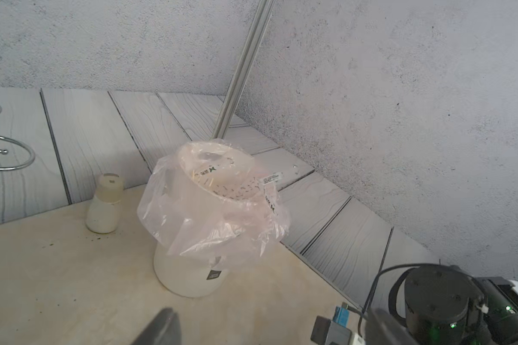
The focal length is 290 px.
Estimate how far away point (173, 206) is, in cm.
43.6
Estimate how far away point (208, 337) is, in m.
0.520
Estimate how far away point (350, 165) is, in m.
0.782
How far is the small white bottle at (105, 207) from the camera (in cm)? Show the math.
True size ≈ 12.3 cm
Edges: (97, 233), (116, 174)
Size in pixels = √((116 − 97)² + (233 − 174)²) = 62 px
Distance = focal length × true size ÷ size in pixels = 290 × 12.3 ÷ 62 = 57.5 cm
